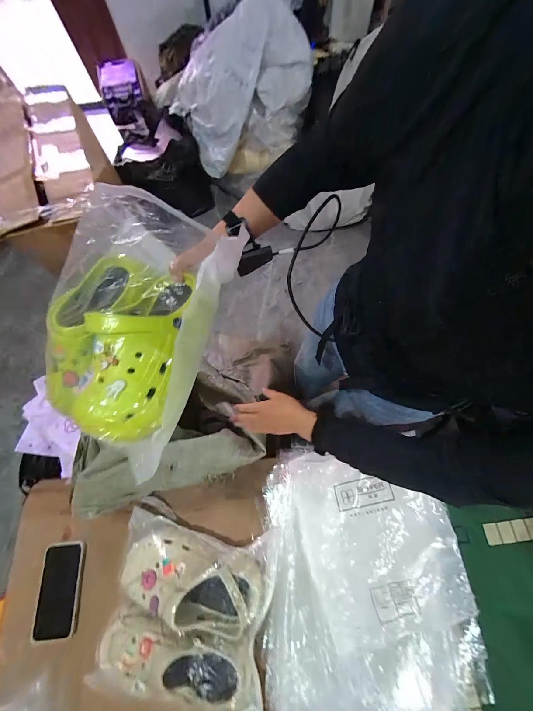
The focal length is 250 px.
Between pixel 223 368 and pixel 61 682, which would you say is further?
pixel 223 368

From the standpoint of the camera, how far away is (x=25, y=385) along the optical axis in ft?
3.98

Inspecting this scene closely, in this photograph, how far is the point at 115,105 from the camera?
124.3 cm

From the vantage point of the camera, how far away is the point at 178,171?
1.34m

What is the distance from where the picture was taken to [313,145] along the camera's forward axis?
1.060 ft

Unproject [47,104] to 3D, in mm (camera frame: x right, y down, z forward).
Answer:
(-831, -954, 969)

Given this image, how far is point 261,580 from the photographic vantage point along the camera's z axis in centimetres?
46.8

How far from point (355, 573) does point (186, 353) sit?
1.724ft

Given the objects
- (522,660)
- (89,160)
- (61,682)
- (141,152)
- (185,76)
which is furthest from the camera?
(141,152)

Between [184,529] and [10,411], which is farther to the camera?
[10,411]

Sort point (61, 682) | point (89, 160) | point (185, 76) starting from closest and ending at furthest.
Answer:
point (61, 682) < point (89, 160) < point (185, 76)

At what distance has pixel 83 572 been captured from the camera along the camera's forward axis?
1.761 feet

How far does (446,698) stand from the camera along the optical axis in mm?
419

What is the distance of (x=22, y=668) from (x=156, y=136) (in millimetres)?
1841

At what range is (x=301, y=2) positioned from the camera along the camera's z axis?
3.796 feet

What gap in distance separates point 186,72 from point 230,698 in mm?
1963

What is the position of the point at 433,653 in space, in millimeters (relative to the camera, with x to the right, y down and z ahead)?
(289, 517, 442)

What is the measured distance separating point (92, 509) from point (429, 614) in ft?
2.21

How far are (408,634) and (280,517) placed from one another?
285mm

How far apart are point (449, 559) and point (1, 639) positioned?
853 millimetres

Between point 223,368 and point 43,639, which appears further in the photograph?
point 223,368

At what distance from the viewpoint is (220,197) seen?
4.832ft

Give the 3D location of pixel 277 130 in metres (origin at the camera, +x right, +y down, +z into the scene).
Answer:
(0.053, -1.108, 1.259)
